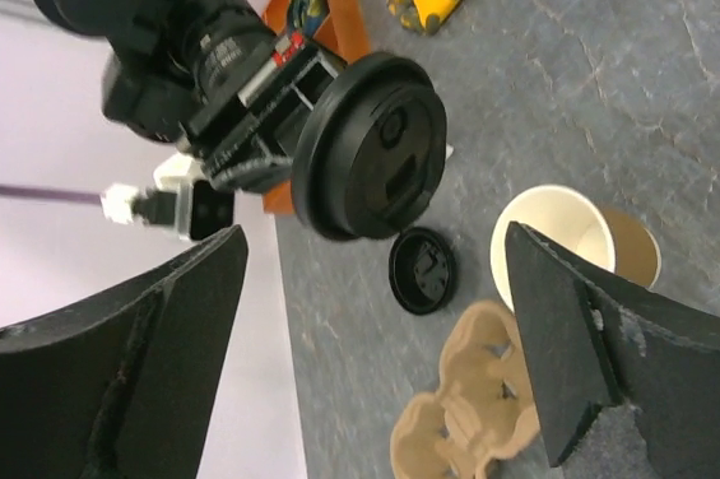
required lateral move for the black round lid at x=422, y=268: Right
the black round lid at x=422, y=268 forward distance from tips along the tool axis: 0.178 metres
